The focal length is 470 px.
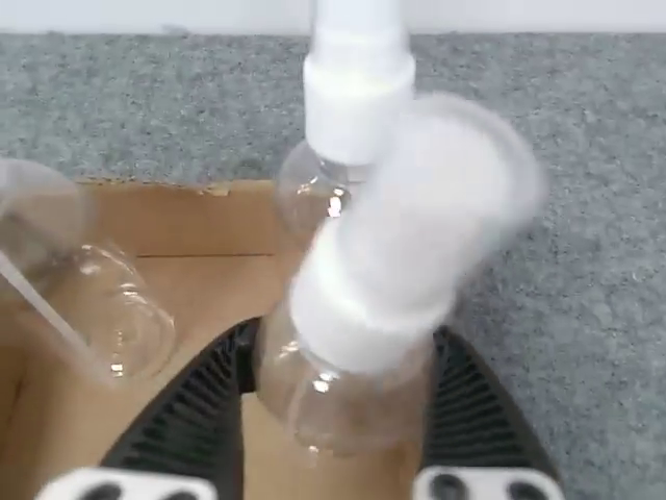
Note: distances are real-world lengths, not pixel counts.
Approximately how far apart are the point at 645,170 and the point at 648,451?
14.9 centimetres

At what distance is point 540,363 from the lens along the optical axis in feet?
0.661

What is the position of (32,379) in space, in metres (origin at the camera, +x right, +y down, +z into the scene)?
(-0.120, 0.050, 0.182)

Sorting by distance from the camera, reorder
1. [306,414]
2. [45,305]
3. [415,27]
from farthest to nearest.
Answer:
[415,27] > [45,305] > [306,414]

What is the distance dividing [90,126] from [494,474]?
0.252m

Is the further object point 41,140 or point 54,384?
point 41,140

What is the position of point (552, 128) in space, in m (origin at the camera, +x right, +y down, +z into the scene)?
(0.119, -0.069, 0.268)

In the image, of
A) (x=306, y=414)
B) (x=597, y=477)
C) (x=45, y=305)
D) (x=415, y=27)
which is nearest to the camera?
(x=306, y=414)

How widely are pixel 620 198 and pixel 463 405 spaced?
20.6 centimetres

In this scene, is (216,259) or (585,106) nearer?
(216,259)

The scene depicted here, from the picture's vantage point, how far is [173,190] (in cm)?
17.0

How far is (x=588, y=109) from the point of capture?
276 mm

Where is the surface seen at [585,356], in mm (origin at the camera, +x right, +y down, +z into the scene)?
(105, 46, 204)

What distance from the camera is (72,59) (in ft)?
0.880

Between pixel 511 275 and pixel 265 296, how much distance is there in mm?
114

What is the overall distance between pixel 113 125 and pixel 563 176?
239mm

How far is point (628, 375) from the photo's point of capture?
0.660 feet

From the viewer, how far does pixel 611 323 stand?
212 mm

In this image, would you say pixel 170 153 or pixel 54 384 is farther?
pixel 170 153

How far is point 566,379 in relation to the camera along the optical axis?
0.651ft

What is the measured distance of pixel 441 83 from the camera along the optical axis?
0.279 m

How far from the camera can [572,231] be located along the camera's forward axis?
235mm

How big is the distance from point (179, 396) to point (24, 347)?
0.433ft
